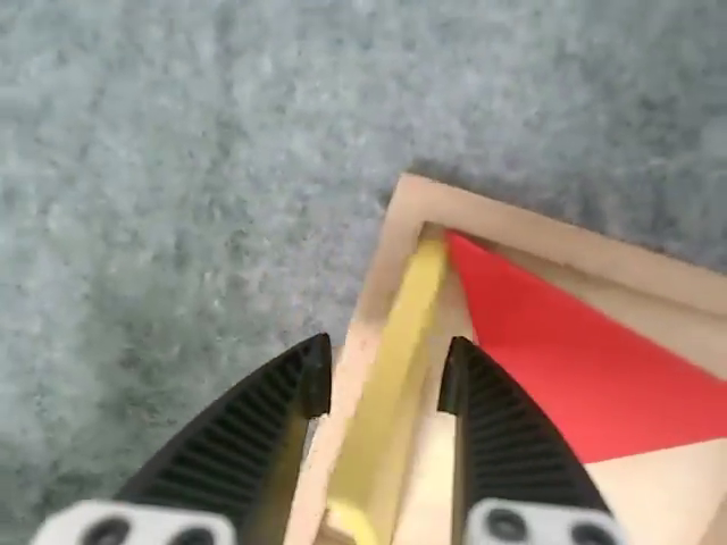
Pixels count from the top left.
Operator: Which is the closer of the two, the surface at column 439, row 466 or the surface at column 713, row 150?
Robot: The surface at column 713, row 150.
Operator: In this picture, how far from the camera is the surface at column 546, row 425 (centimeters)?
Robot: 9.6 centimeters.
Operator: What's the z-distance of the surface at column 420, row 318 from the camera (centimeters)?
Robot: 12.5 centimeters.
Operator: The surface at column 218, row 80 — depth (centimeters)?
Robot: 14.8 centimeters.
